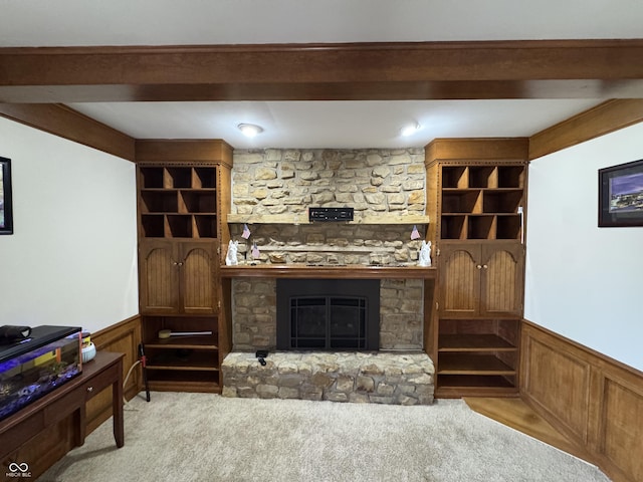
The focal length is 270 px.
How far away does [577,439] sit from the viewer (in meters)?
2.16

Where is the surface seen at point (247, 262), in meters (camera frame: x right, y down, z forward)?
(-0.84, 0.25, 3.12)

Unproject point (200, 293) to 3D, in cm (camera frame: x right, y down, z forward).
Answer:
(-128, 56, 289)

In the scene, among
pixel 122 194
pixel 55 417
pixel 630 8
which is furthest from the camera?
pixel 122 194

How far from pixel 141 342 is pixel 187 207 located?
1507 mm

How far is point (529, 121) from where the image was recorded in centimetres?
229

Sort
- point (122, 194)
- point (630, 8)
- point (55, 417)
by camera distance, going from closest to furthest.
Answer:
1. point (630, 8)
2. point (55, 417)
3. point (122, 194)

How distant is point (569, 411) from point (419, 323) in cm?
134

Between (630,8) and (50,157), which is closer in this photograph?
(630,8)

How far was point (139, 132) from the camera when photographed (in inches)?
103

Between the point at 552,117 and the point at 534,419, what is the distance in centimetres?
264

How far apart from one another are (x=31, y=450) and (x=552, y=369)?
159 inches

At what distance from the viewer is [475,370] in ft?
9.37

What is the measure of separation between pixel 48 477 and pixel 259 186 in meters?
2.82

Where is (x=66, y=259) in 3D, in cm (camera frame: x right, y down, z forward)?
(-195, 14, 210)

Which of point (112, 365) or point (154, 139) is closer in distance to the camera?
point (112, 365)

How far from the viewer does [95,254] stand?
2.37 m

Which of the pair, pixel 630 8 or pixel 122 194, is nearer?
pixel 630 8

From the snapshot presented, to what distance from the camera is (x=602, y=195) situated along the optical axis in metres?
1.95

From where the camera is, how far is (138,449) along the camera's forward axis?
2.13m

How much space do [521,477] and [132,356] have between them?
3.47 metres

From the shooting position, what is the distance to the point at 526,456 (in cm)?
209

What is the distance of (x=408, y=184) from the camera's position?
308cm
